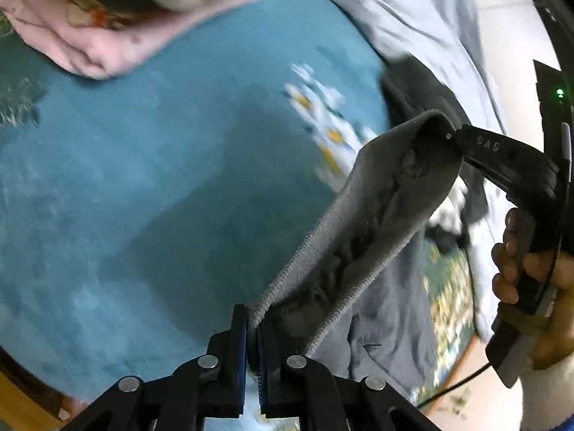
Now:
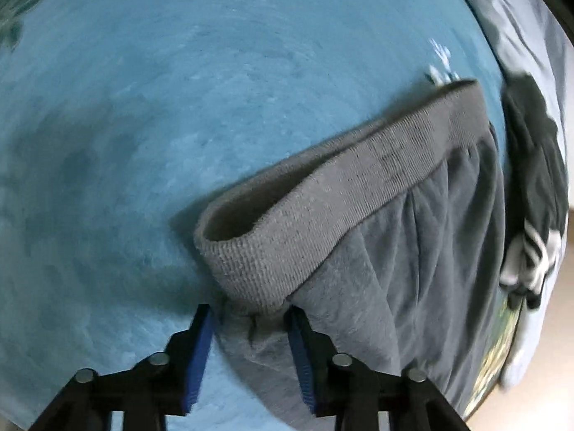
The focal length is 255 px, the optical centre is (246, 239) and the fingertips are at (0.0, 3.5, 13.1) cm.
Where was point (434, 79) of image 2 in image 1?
[291, 93]
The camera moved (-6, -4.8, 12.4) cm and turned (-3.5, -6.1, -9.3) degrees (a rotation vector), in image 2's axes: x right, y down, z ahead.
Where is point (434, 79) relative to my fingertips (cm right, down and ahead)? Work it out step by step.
In image 1: (291, 93)
Lens distortion: too large to triangulate
Estimated depth ~ 14.4 cm
Right of the camera ~ 16.6 cm
Down from the camera ~ -14.0 cm
Offset = (right, down, depth) - fingertips = (16.6, -14.0, 14.4) - (0.0, 3.5, 13.1) = (16.6, -17.5, 1.3) cm
Between the fingers? no
